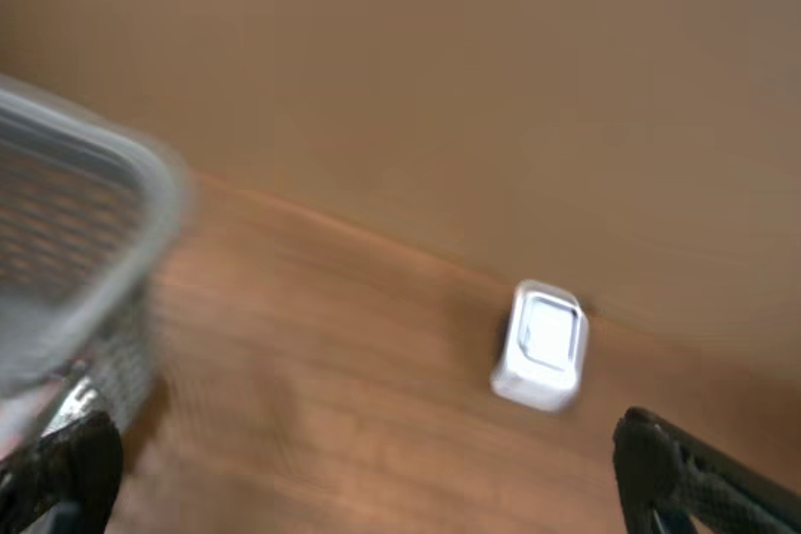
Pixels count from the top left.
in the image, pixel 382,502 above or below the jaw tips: Below
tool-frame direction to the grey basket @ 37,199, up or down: Down
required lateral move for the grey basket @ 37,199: Left
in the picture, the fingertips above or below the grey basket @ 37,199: Below
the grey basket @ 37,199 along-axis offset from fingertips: 12.0in
